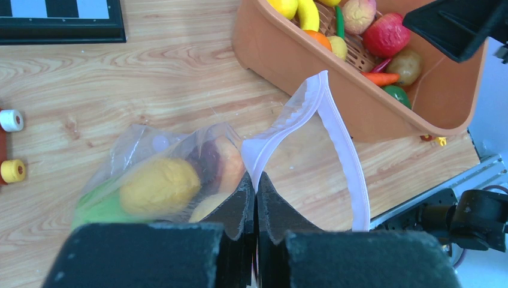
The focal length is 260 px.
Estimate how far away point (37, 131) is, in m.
0.337
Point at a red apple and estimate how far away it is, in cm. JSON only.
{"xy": [385, 36], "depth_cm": 46.5}
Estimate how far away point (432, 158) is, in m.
0.561
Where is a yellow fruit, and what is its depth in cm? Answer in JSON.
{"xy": [339, 47], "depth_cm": 43.3}
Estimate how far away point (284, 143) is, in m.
0.451
